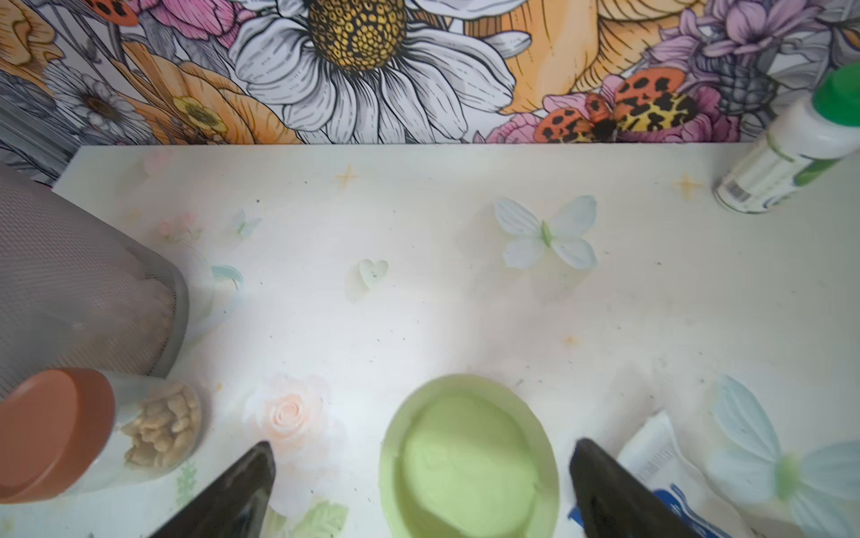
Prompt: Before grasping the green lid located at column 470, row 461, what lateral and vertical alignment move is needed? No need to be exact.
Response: 1 inch right, then 2 inches down

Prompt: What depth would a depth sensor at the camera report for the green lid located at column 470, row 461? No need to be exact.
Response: 6 inches

